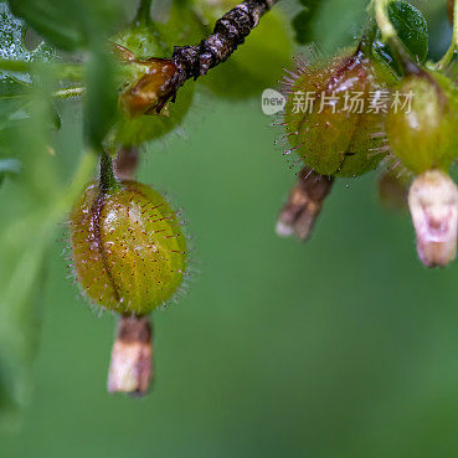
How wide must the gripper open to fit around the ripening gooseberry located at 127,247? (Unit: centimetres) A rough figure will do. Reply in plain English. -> The ripening gooseberry located at 127,247 is roughly 1 centimetre across.
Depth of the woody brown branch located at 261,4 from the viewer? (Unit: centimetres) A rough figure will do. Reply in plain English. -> The range from the camera to the woody brown branch located at 261,4 is 16 centimetres.
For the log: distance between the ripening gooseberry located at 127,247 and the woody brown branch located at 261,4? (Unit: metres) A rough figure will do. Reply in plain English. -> distance from the ripening gooseberry located at 127,247 to the woody brown branch located at 261,4 is roughly 0.03 metres
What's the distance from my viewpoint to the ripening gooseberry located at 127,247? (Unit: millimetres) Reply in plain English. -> Seen from the camera, the ripening gooseberry located at 127,247 lies at a depth of 156 millimetres.
